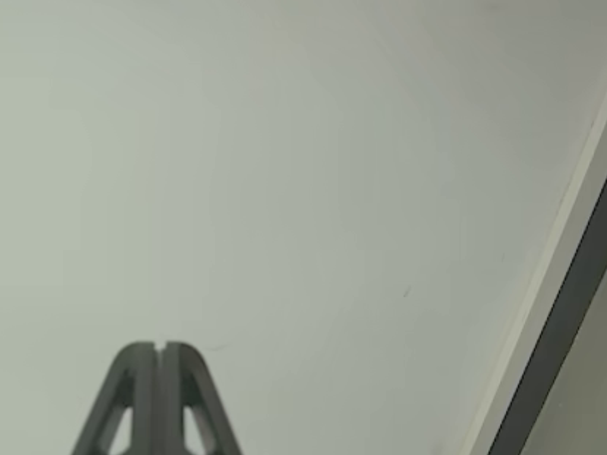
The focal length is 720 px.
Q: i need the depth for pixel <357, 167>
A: 66.1 cm
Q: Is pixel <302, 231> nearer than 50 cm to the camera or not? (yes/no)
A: no
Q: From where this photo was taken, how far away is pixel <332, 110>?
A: 63.5 cm
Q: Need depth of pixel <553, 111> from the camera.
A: 68.1 cm
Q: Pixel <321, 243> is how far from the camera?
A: 68.4 cm
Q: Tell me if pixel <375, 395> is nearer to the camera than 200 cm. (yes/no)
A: yes
